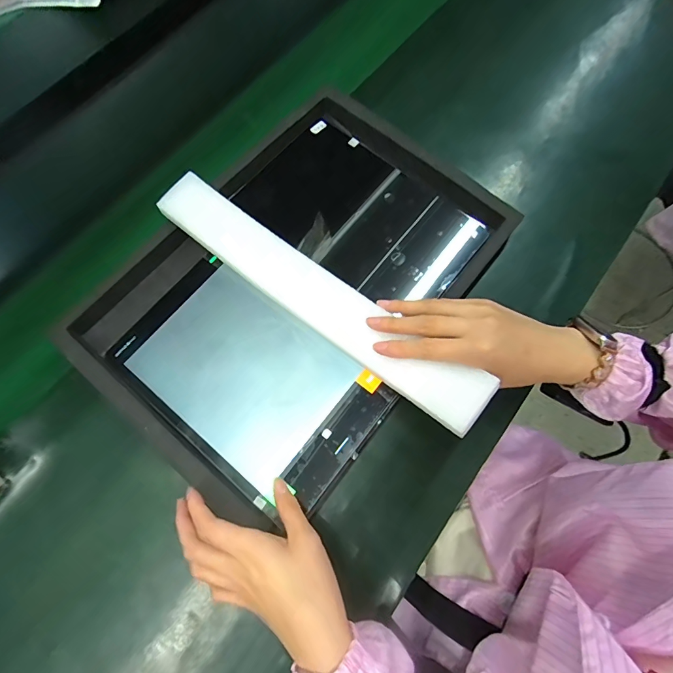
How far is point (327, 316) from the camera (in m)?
0.35
